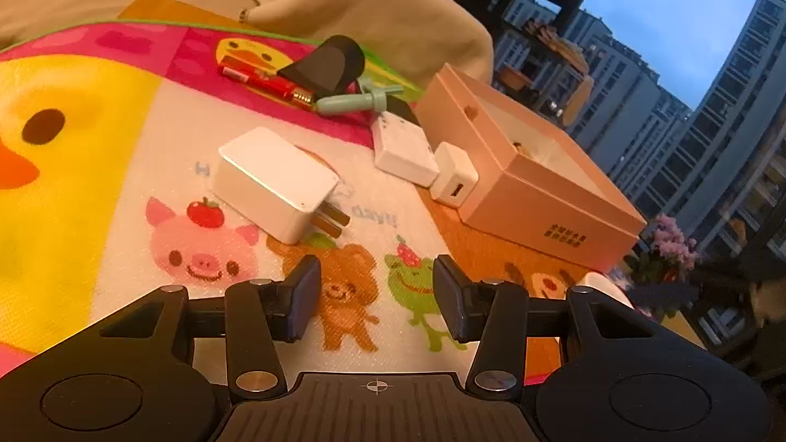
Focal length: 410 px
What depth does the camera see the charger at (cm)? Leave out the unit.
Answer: 18.3
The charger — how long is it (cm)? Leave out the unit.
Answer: 7.0
